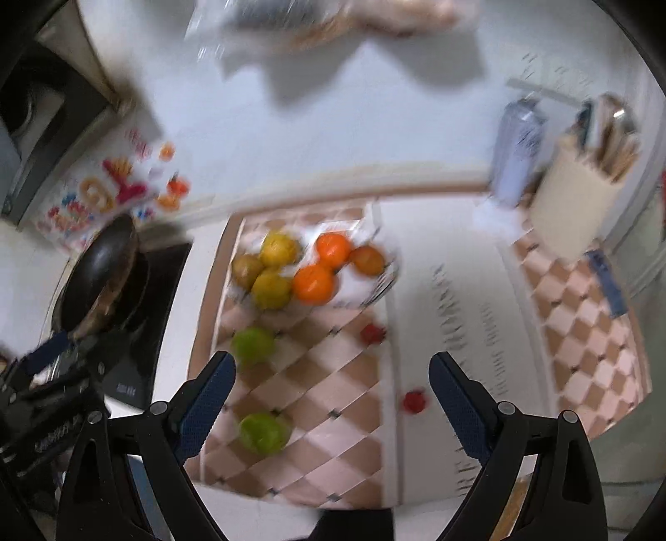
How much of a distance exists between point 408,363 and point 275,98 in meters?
0.477

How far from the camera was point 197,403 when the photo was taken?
0.241 ft

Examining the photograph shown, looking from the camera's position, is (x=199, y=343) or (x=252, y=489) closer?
(x=252, y=489)

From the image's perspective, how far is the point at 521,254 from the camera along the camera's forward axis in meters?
0.381

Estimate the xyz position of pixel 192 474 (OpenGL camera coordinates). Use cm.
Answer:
(-22.3, -30.7, -28.0)

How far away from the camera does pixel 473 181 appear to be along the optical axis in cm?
48.6

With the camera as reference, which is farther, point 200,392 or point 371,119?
point 371,119

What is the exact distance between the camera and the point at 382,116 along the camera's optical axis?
389mm

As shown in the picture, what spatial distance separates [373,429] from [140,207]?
73.5 cm

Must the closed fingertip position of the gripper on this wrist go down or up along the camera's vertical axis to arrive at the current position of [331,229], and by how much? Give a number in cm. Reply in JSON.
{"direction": "up", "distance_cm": 13.9}

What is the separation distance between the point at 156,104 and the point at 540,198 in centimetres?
74.9

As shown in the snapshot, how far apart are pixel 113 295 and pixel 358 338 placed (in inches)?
17.09

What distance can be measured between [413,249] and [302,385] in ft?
0.940

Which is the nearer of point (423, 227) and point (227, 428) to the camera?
point (227, 428)

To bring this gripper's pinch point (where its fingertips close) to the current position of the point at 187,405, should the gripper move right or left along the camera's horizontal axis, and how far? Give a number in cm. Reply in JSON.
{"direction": "left", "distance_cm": 4.9}

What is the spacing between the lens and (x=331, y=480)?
0.264 metres

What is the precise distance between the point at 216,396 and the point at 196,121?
49.9 cm

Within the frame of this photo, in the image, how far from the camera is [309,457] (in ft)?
0.937

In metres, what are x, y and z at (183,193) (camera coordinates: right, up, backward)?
(-0.357, 0.215, -0.522)

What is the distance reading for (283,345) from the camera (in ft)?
1.244

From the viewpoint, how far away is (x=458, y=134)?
40.3 cm

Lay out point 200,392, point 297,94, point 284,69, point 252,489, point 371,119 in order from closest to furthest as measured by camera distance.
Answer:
point 200,392 < point 252,489 < point 284,69 < point 297,94 < point 371,119

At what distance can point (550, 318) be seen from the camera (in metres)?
0.309

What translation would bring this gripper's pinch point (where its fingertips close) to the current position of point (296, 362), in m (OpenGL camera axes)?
(-0.051, -0.080, -0.233)

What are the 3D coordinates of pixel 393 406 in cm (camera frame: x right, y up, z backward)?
(8.3, -16.3, -30.5)

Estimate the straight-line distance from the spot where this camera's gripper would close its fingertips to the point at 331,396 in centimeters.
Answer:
23.1

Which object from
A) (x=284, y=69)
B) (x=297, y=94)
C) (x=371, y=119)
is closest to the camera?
(x=284, y=69)
